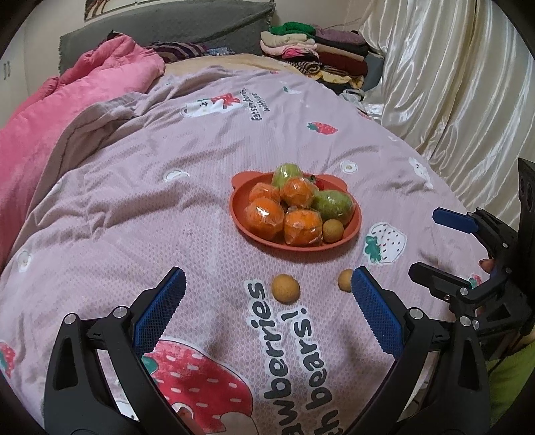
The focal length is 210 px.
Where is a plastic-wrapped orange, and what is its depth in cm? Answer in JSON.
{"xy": [264, 215], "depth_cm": 19.9}
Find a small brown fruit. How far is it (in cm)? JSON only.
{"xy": [285, 289], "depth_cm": 17.4}
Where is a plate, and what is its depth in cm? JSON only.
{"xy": [244, 181], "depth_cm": 26.1}
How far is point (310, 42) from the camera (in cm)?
121.9
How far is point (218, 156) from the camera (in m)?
0.29
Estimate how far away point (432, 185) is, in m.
0.36
